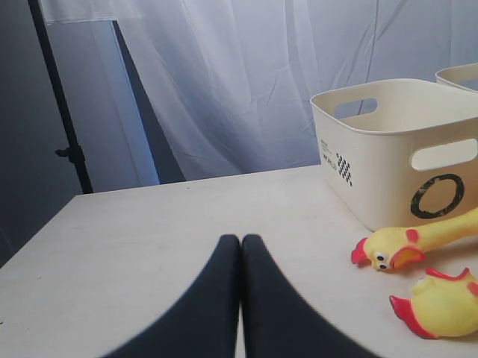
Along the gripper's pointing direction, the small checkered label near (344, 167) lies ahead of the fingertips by 35 cm.
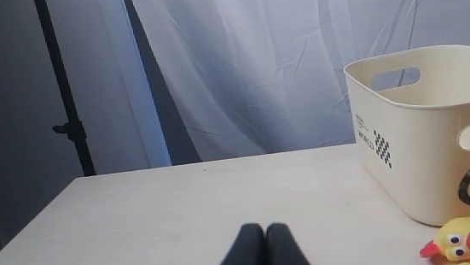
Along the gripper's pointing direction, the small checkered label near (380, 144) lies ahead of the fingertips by 35 cm.
